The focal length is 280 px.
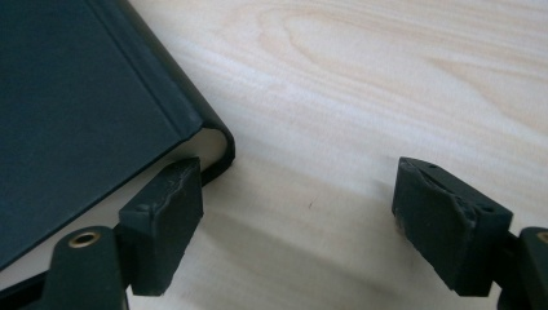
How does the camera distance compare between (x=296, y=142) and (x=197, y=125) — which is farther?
(x=296, y=142)

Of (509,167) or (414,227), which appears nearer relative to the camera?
(414,227)

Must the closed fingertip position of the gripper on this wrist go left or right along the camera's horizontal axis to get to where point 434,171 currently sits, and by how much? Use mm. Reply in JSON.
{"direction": "right", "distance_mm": 36}

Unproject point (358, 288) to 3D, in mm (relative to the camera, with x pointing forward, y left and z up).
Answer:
(97, -30, -47)

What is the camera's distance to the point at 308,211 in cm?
10.7

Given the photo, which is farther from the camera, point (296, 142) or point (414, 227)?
point (296, 142)

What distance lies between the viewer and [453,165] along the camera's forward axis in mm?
109

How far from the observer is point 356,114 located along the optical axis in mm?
119

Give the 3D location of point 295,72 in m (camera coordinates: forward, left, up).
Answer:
(0.127, -0.010, 0.037)

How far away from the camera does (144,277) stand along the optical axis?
6.4cm

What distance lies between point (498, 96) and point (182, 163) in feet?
0.421

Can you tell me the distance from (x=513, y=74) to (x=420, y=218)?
0.303ft

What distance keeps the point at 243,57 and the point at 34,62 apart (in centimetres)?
8.5

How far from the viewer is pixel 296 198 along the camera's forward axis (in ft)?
0.358

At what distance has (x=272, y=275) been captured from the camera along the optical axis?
10.1 cm

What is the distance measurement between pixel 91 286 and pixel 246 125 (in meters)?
0.082

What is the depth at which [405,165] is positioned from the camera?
8.4 centimetres

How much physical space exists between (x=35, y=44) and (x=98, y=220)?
85 millimetres

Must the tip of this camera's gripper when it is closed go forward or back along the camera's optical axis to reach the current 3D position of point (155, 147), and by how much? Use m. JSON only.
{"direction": "back", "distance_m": 0.025}

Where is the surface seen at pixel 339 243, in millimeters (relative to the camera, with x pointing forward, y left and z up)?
(103, -24, -33)

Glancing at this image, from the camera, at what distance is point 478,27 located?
0.128m

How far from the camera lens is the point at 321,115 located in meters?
0.120

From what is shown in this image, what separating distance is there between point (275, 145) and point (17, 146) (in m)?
0.095

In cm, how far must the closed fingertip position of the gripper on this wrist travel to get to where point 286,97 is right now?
3.4

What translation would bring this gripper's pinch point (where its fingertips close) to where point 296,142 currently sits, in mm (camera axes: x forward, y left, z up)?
(4, -1, 11)

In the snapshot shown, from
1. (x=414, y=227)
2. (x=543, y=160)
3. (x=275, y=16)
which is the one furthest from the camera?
(x=275, y=16)

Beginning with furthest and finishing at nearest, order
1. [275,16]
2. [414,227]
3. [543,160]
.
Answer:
1. [275,16]
2. [543,160]
3. [414,227]
